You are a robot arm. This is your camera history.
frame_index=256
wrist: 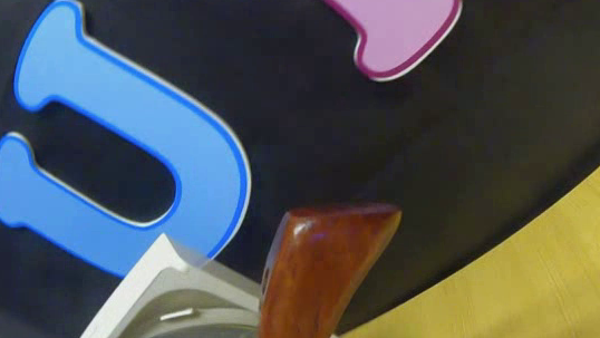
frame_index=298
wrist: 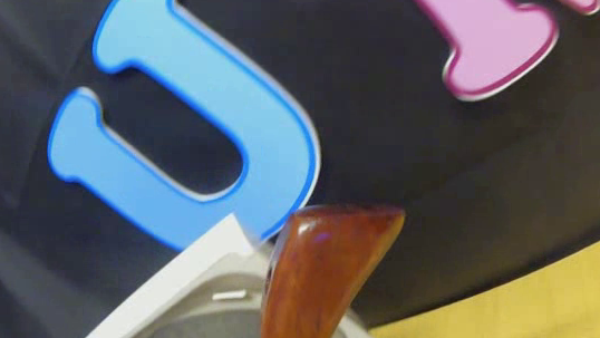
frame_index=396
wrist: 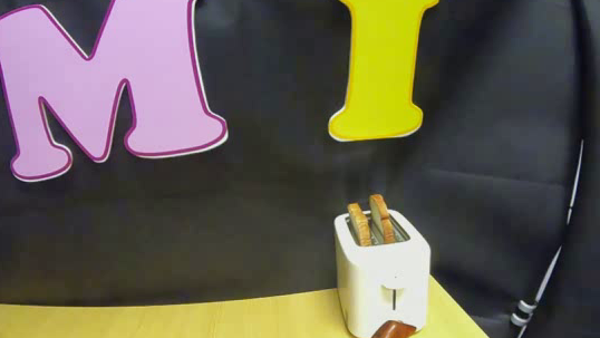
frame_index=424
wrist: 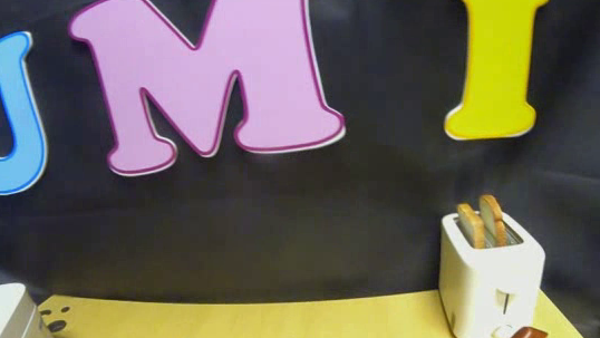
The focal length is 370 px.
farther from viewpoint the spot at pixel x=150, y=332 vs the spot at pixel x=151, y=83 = spot at pixel x=150, y=332
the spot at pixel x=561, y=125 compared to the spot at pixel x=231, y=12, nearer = spot at pixel x=231, y=12
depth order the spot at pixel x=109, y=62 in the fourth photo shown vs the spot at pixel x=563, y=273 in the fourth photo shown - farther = spot at pixel x=563, y=273 in the fourth photo shown
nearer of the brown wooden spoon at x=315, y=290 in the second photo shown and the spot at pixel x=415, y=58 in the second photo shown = brown wooden spoon at x=315, y=290 in the second photo shown
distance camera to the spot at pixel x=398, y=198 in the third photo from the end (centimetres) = 27.9
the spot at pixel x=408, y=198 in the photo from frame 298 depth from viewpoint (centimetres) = 28.0
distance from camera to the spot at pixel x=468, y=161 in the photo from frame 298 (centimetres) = 27.9
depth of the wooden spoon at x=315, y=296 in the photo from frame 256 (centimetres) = 8.4
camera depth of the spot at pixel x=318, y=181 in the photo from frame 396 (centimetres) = 55.6
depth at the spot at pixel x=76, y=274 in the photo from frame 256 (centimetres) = 28.6
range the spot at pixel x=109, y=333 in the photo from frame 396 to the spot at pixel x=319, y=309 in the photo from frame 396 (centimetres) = 38.9
